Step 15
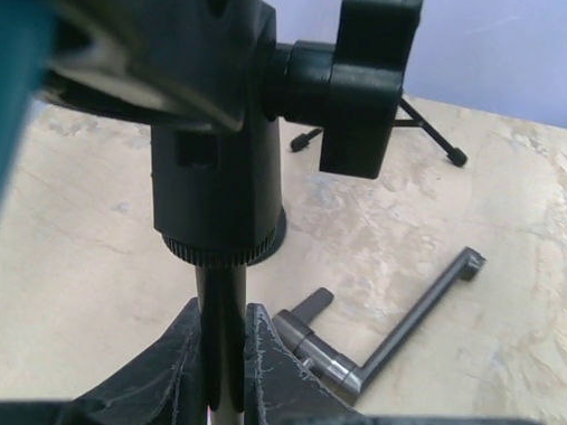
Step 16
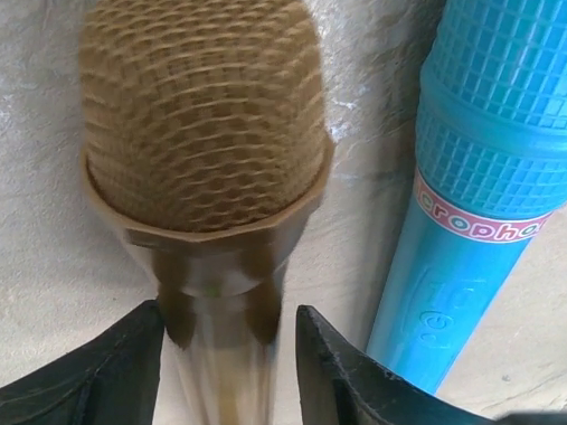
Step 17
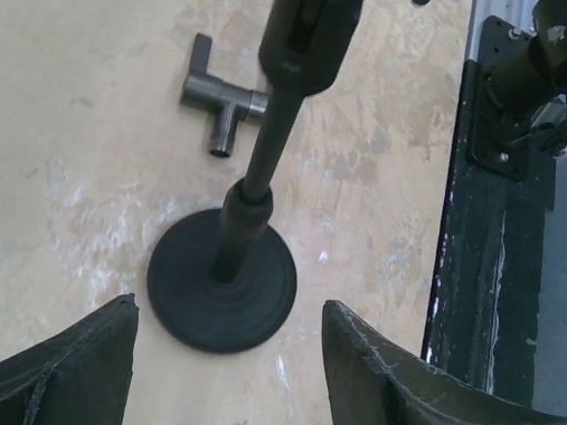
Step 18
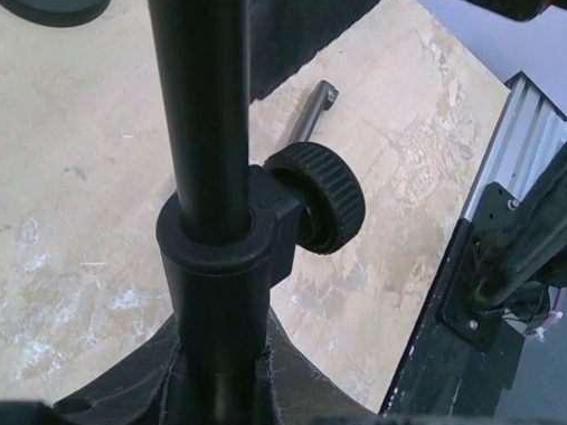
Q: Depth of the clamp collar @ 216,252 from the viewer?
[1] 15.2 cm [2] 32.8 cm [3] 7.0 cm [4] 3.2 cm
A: [3]
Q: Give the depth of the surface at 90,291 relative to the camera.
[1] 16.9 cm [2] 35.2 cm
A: [2]
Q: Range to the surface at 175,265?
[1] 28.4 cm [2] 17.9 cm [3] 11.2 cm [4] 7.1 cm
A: [4]
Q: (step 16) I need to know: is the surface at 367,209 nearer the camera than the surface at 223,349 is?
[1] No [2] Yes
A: [1]
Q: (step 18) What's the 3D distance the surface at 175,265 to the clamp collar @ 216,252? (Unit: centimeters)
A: 0.7 cm
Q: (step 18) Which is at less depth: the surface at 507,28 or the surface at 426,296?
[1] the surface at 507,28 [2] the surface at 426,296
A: [2]
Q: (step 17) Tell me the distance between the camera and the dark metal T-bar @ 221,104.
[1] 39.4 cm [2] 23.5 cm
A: [1]
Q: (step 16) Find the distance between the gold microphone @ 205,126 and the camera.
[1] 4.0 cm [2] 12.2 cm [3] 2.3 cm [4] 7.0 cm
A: [4]
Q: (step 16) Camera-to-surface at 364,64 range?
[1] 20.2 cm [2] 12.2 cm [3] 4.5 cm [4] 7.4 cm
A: [2]
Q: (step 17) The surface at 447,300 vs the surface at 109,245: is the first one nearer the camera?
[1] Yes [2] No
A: [2]
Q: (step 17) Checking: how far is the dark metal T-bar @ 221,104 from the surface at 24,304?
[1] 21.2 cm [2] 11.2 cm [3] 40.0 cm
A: [1]
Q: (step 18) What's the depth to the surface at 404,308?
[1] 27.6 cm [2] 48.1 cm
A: [2]
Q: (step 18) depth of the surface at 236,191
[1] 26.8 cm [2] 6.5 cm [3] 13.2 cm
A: [2]
